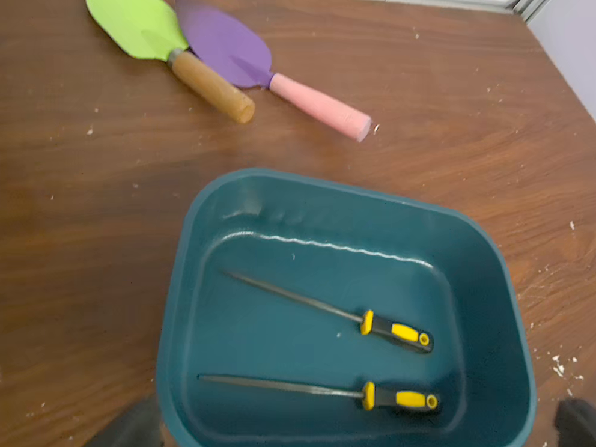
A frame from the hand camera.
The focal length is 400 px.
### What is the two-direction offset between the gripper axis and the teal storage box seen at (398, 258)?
right: 40 millimetres, down: 133 millimetres

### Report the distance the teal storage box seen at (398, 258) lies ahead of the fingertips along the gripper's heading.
227 millimetres

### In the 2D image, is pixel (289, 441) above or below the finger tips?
below

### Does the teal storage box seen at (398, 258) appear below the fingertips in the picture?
no

